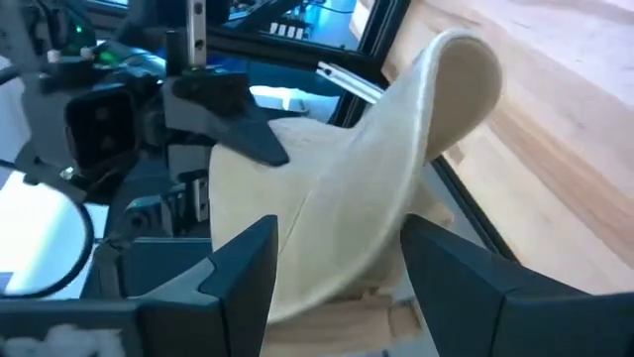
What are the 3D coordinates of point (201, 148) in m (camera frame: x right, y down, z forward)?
(-0.070, -0.019, 0.197)

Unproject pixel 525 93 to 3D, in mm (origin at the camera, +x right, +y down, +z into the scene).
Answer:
(189, -76, 287)

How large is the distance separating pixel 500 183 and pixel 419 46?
0.23 meters

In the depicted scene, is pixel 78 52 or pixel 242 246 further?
pixel 78 52

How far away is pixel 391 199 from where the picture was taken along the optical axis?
0.10m

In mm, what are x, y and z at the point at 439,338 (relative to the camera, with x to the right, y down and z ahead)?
(32, 41, 83)

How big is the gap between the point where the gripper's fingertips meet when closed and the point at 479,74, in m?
0.08

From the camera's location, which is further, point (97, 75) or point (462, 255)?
point (97, 75)

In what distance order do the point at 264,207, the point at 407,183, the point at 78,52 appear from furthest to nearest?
the point at 78,52 > the point at 264,207 > the point at 407,183

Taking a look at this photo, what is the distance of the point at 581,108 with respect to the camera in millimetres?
243

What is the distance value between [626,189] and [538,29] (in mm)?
153

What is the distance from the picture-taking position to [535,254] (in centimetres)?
27.2

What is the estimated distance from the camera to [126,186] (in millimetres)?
217

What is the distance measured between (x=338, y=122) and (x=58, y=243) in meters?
2.78

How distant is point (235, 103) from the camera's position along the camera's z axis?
0.18m

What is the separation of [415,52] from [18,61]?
16.58 inches

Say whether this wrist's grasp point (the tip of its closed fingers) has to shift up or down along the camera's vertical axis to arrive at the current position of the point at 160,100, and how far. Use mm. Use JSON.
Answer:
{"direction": "up", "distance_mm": 64}

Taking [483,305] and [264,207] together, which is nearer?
[483,305]

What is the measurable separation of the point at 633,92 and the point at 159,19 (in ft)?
1.01

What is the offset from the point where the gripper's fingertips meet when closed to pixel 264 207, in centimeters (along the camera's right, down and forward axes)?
(-3.5, -0.4, 4.8)

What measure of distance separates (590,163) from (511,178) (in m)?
0.07

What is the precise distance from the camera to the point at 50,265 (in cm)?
243.1

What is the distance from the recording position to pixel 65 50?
0.18m

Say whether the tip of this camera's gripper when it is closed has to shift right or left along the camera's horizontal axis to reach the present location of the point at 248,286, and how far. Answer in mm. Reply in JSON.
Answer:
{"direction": "left", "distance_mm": 25}

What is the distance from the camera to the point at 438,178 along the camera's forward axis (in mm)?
390

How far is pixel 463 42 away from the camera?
0.11 metres

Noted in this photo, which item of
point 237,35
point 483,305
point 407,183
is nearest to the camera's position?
point 483,305
